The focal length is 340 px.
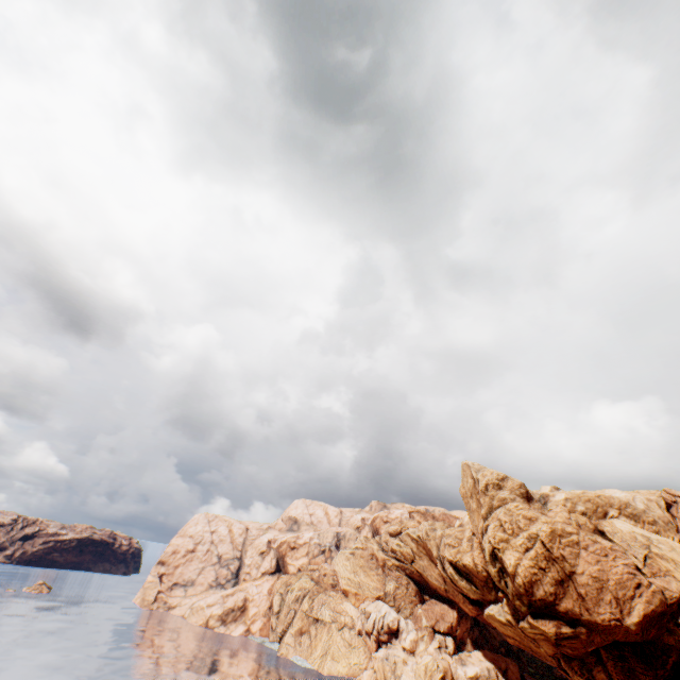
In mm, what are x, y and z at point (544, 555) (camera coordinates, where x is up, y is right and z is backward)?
(-33084, 31450, -52281)

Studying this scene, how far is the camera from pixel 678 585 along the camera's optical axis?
4947 centimetres

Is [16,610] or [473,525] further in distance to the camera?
[16,610]

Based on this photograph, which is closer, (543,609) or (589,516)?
(543,609)

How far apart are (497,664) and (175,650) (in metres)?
69.0

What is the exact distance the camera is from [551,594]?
50031 mm

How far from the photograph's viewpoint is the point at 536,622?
50938 millimetres

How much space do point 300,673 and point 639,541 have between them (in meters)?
71.0

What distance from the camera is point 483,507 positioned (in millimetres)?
65500

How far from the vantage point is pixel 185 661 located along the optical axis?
221 ft

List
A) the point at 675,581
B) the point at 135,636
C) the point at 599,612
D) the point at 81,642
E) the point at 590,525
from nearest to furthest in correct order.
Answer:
the point at 599,612
the point at 675,581
the point at 590,525
the point at 81,642
the point at 135,636

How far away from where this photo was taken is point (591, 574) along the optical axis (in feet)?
162

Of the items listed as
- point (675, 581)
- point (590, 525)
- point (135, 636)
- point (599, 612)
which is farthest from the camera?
point (135, 636)

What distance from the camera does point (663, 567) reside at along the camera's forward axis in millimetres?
52156

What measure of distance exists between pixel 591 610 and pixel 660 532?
24.6 meters

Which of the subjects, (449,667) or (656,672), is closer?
(656,672)

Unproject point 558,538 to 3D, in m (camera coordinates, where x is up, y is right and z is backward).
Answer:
(-30.71, 33.84, -52.69)

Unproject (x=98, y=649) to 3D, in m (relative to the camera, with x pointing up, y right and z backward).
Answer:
(-59.38, -46.34, -65.19)

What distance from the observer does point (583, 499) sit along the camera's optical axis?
2505 inches

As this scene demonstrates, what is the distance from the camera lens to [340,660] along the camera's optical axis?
78188mm

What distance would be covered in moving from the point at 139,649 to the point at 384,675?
5084cm

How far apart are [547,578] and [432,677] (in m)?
35.1

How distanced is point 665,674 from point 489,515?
92.9 ft
